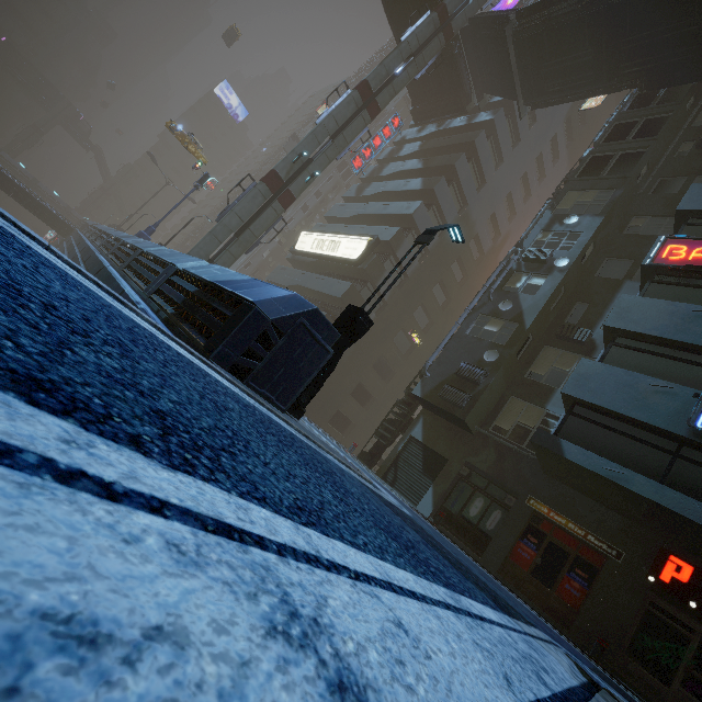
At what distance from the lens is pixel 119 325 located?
2389 millimetres

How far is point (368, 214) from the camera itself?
31500 millimetres

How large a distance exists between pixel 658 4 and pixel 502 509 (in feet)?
82.5

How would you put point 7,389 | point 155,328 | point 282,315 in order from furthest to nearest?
point 282,315 > point 155,328 > point 7,389

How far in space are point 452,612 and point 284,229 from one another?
52.3 meters

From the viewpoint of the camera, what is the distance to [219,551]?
2.51ft

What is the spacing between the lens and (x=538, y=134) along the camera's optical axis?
113 feet

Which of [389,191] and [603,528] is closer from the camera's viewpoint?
[603,528]

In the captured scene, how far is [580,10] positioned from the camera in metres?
19.2

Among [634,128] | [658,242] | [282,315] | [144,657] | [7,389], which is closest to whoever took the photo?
[144,657]

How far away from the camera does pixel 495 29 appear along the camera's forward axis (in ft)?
76.7

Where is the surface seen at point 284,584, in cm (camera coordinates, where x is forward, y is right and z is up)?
(84, -16, -56)

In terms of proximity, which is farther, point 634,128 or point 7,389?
point 634,128

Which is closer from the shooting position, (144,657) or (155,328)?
(144,657)

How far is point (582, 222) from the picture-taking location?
1753 centimetres

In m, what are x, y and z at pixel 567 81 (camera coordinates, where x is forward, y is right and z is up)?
(22.02, 13.59, 16.89)

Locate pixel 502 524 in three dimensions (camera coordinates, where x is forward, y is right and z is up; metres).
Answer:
(12.95, 5.60, -6.41)

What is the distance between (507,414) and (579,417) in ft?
13.9

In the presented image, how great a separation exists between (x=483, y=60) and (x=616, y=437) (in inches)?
1159

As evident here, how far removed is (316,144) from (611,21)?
1703 cm

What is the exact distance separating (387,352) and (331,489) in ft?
91.8

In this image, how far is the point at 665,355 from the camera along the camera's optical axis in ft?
36.2

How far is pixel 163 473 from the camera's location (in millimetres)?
902
